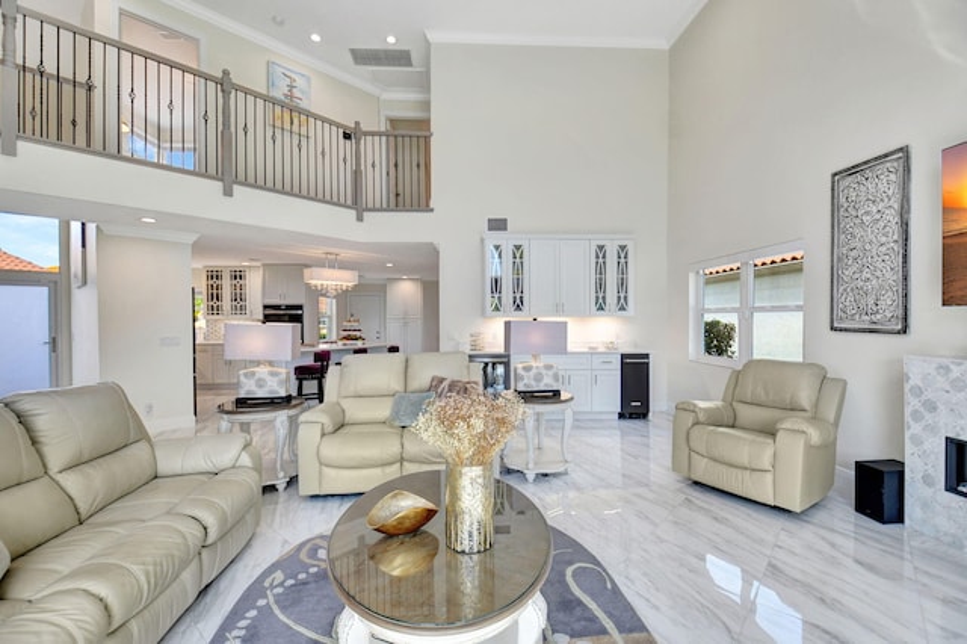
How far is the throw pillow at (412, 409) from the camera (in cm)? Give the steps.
Opposite edges: (428, 391), (400, 427)
Actual span ≈ 37.1 cm
Span in the image = √((428 - 400)² + (427 - 391)²) = 46 px
Focal length ≈ 430 px
Distance from the camera = focal length · actual span / span in the image = 430 · 37.1 / 46 = 346.8 cm
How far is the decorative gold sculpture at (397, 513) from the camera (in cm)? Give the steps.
Opposite edges: (368, 513), (437, 513)
Actual span ≈ 26.7 cm
Span in the image = 437 - 368 = 69 px
Distance from the camera = focal length · actual span / span in the image = 430 · 26.7 / 69 = 166.4 cm
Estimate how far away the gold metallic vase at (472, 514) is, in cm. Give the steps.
Opposite edges: (469, 465), (469, 554)
Actual span ≈ 32.6 cm
Span in the image = 554 - 465 = 89 px
Distance from the camera = focal length · actual span / span in the image = 430 · 32.6 / 89 = 157.5 cm
